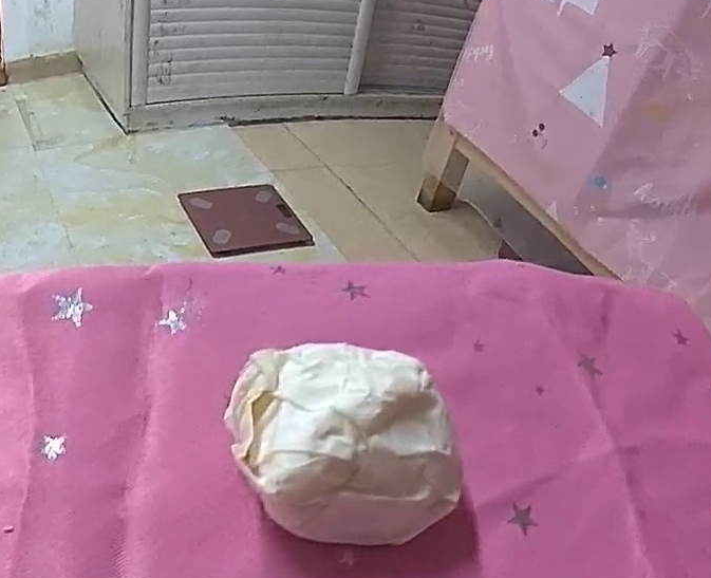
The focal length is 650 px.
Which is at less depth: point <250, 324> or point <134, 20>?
Point <250, 324>.
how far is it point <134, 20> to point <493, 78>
3.1 feet.
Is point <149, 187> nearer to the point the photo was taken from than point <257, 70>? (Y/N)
Y.
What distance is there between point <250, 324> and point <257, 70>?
6.2 feet.
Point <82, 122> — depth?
6.1 feet.
